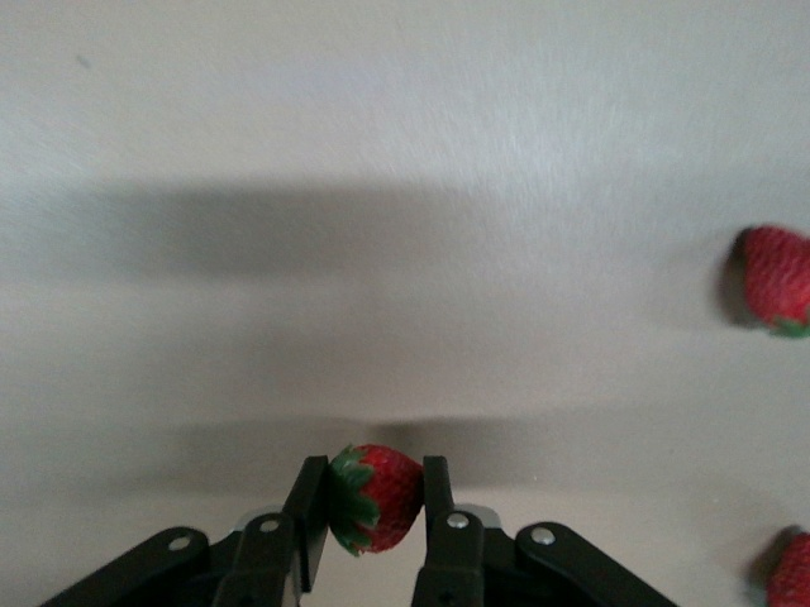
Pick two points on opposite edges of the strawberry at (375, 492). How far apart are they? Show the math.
True size ≈ 3.2 cm
Opposite edges: (375, 444), (375, 553)
Size in pixels = 553 - 444 = 109 px
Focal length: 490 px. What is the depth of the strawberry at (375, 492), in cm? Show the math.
Depth = focal length * true size / size in pixels = 490 * 3.2 / 109 = 14.4 cm
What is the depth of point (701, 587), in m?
0.19
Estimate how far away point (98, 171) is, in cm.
15.4
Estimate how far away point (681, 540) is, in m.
0.19
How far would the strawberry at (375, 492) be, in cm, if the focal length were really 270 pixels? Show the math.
Depth = focal length * true size / size in pixels = 270 * 3.2 / 109 = 7.9 cm
